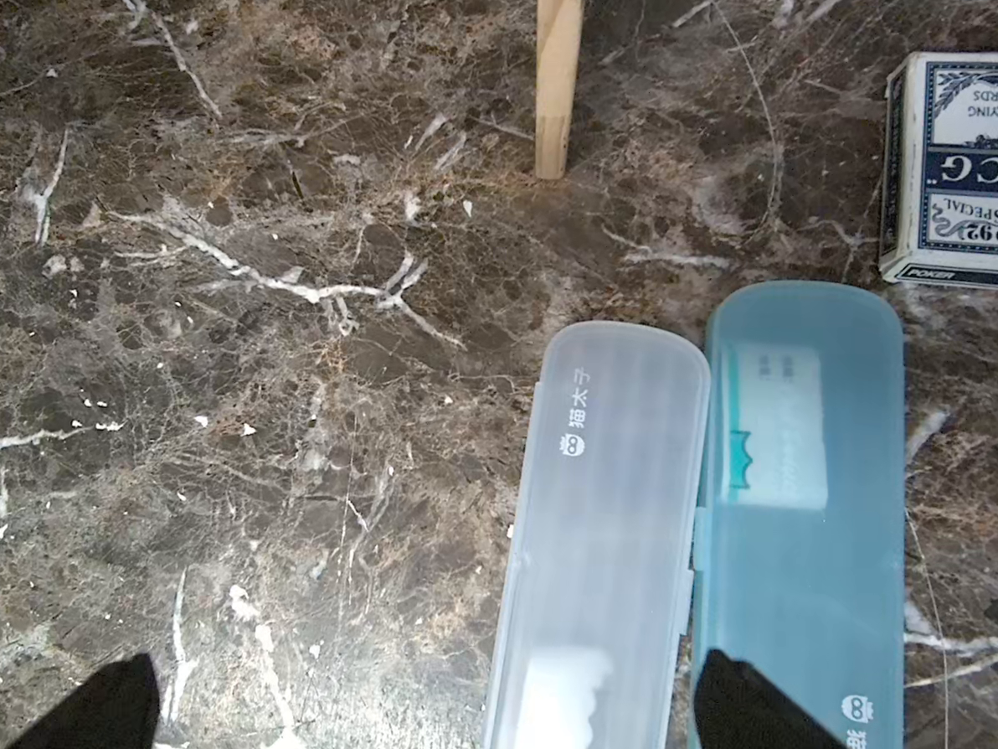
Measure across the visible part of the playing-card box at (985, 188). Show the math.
True span ≈ 9.5 cm
Endpoints: (984, 288), (988, 53)
Span in the image = √((988 - 984)² + (288 - 53)²) = 235 px
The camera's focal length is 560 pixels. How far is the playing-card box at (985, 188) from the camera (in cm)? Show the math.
Distance = focal length · true span / span in the image = 560 · 9.5 / 235 = 22.6 cm
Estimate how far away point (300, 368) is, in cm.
30.9
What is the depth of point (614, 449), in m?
0.26
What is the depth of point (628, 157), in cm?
28.9
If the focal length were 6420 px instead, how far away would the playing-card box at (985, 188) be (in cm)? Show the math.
Distance = focal length · true span / span in the image = 6420 · 9.5 / 235 = 259.5 cm
